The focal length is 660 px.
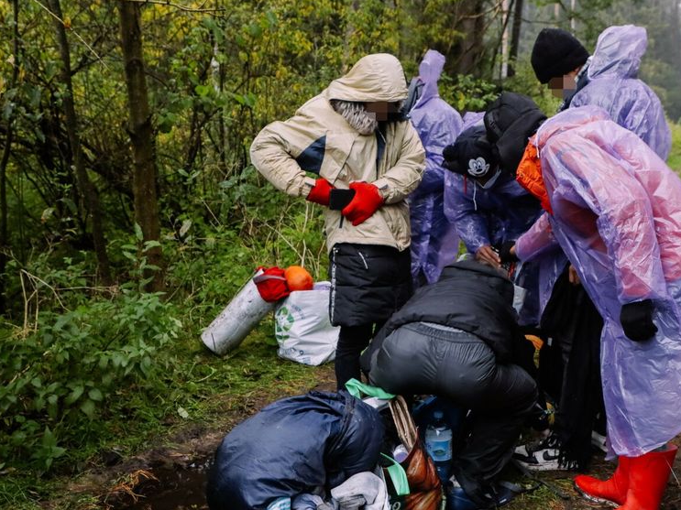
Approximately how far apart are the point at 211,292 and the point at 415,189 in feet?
6.80

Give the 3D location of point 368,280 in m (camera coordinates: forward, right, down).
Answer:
(3.59, 0.16, 0.14)

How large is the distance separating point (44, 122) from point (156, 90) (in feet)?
4.28

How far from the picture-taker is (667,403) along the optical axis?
2.55 m

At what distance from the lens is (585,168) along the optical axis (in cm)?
254

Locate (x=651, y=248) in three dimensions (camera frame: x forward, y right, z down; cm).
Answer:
(246, 117, -2)

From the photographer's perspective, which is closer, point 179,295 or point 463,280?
point 463,280

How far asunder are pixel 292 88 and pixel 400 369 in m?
5.01

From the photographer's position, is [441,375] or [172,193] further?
[172,193]

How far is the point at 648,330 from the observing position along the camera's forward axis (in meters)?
2.50

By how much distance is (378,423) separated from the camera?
2684 mm

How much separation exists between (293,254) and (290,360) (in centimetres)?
135

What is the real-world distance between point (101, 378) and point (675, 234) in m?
2.96

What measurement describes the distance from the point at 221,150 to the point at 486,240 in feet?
11.5

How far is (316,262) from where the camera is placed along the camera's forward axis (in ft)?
19.5

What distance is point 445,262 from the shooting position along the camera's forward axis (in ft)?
15.3

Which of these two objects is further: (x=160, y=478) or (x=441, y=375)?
(x=160, y=478)

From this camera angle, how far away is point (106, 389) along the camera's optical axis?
3610 mm

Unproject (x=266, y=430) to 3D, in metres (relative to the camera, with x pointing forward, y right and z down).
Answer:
(2.50, -0.28, 0.66)

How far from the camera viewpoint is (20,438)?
3.39 m

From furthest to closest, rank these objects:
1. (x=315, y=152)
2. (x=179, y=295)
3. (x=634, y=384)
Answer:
(x=179, y=295) > (x=315, y=152) > (x=634, y=384)

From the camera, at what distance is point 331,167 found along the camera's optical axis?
366 centimetres

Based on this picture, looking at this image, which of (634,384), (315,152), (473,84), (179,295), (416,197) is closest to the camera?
(634,384)
